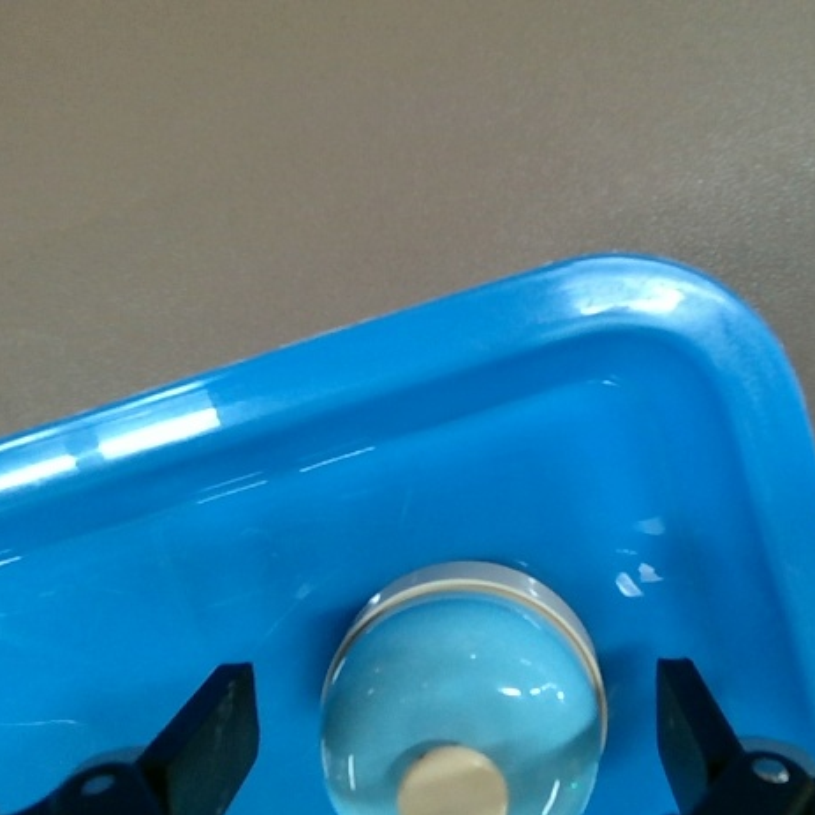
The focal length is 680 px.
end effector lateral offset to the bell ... Right by 0.003 metres
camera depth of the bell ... 0.128 metres
